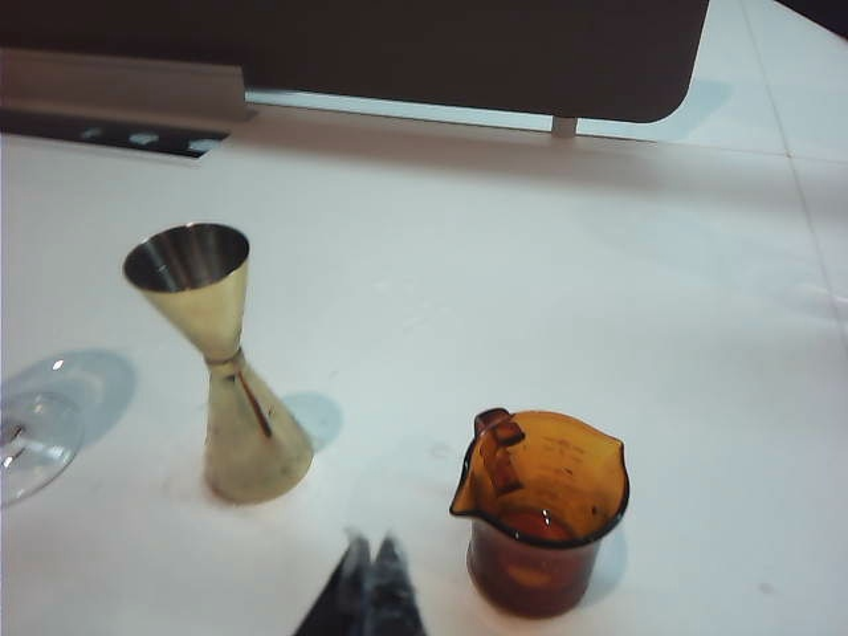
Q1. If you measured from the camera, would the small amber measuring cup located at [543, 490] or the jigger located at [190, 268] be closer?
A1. the jigger

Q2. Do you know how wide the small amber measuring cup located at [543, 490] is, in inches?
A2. 2.0 inches

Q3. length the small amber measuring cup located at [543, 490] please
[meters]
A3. 0.078 meters

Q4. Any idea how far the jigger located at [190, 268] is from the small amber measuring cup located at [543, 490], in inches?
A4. 6.6 inches

